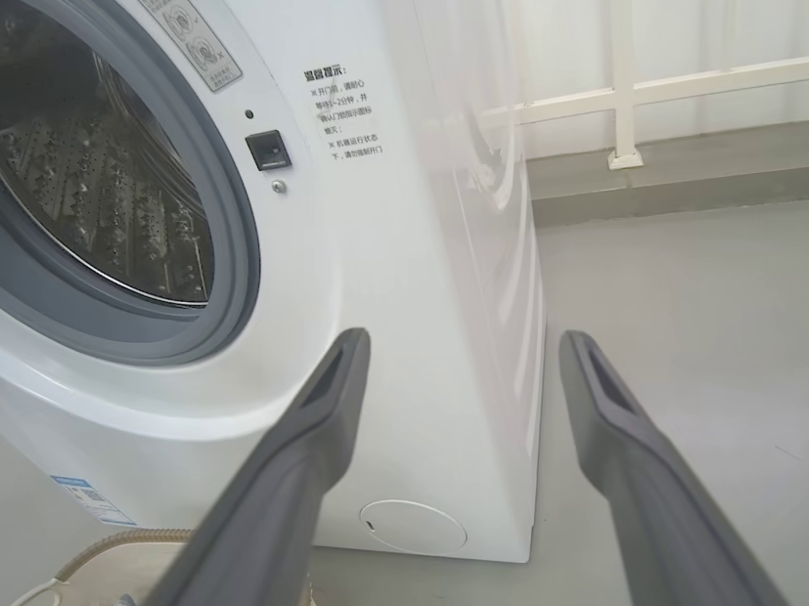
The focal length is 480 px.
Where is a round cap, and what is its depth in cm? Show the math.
Location: (412, 528)
Endpoints: (365, 522), (466, 533)
Size in pixels = sqrt((466 - 365)^2 + (533 - 522)^2) = 102 px
Physical size ≈ 9.7 cm
Depth = focal length * physical size / size in pixels = 480 * 9.7 / 102 = 45.6 cm
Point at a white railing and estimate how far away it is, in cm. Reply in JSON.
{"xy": [753, 70], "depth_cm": 86.1}
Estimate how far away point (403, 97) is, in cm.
22.3
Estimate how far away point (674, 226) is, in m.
0.933
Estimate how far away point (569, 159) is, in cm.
107.6
